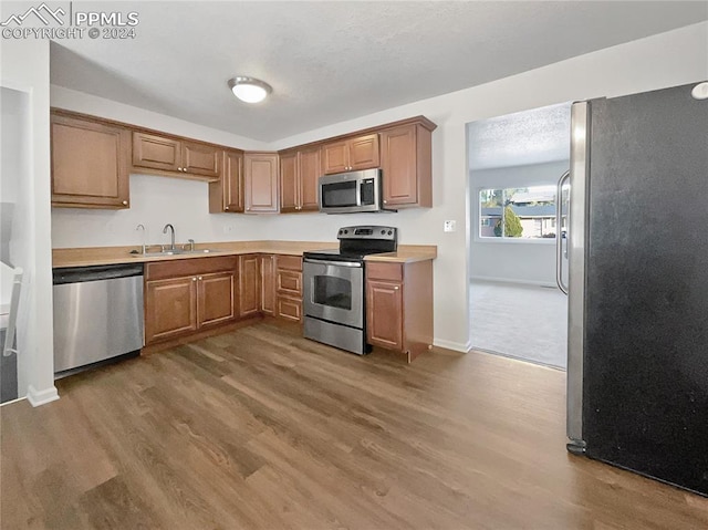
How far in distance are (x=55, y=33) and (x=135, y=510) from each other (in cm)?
282

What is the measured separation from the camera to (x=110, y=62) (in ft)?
8.12

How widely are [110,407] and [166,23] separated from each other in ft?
7.98

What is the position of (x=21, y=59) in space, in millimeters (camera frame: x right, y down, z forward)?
(-2115, -1309, 2098)

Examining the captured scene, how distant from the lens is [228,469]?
1.58 meters

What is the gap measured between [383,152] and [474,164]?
3971mm

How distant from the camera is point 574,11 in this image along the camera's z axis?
1.95m

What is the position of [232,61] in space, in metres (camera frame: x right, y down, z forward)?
(-0.90, -1.51, 2.44)

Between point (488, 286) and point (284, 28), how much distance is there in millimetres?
5924

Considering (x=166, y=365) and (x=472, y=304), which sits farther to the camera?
(x=472, y=304)

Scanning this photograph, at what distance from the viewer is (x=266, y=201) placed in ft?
14.1

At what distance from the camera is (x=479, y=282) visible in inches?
281

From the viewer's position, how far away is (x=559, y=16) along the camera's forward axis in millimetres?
1983

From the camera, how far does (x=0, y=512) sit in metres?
1.33

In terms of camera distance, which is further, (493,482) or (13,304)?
(13,304)

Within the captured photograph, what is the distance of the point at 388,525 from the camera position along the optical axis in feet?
4.19

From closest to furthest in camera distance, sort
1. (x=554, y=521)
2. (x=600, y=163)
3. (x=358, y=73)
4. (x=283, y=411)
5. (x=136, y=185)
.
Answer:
1. (x=554, y=521)
2. (x=600, y=163)
3. (x=283, y=411)
4. (x=358, y=73)
5. (x=136, y=185)

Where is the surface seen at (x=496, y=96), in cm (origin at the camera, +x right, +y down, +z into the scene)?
(123, -146, 286)

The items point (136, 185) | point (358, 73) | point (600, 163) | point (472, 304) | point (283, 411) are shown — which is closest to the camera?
point (600, 163)

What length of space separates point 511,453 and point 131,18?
3.25 meters

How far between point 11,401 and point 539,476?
10.8ft

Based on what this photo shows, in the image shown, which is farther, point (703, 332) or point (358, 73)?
point (358, 73)

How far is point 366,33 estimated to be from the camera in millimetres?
2137
